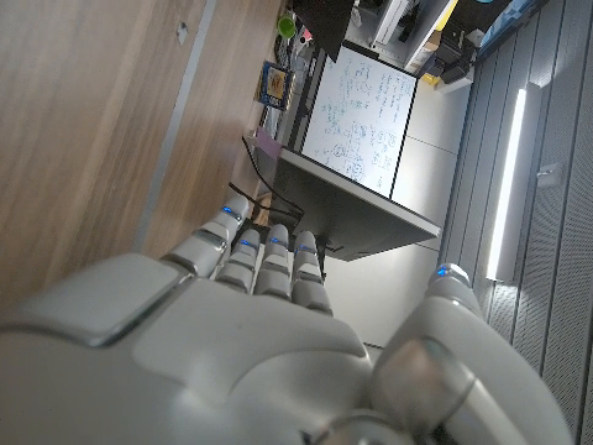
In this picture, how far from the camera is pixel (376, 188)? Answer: 207 centimetres
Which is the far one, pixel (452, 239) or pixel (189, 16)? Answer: pixel (452, 239)
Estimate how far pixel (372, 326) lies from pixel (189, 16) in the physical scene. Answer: 233 centimetres
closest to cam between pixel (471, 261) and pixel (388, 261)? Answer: pixel (471, 261)
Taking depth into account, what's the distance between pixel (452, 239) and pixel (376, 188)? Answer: 83 centimetres
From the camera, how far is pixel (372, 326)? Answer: 223 centimetres
